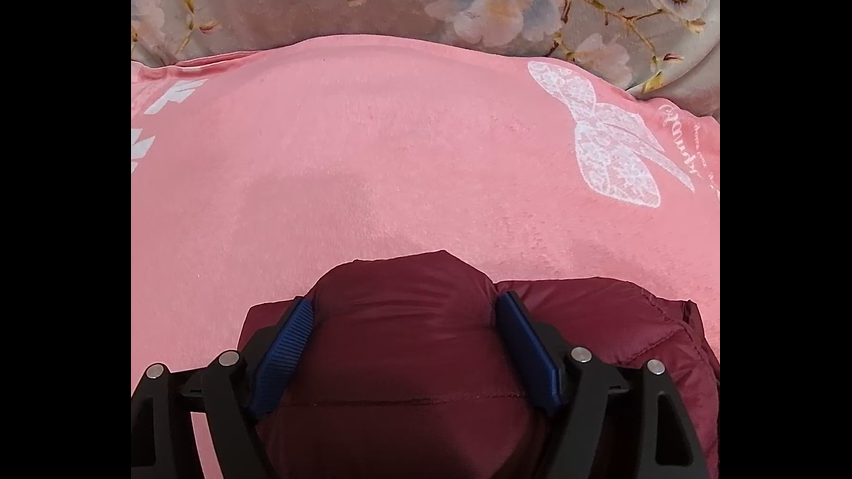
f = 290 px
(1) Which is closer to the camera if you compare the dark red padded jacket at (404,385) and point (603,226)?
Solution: the dark red padded jacket at (404,385)
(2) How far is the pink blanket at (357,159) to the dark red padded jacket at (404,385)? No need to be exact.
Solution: 176 mm
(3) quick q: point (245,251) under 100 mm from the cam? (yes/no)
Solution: no
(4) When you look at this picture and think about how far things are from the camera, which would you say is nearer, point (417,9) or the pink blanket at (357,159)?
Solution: the pink blanket at (357,159)
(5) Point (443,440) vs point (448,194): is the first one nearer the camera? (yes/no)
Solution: yes
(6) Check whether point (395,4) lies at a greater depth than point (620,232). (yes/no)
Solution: yes
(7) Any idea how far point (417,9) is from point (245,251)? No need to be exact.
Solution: 371 mm
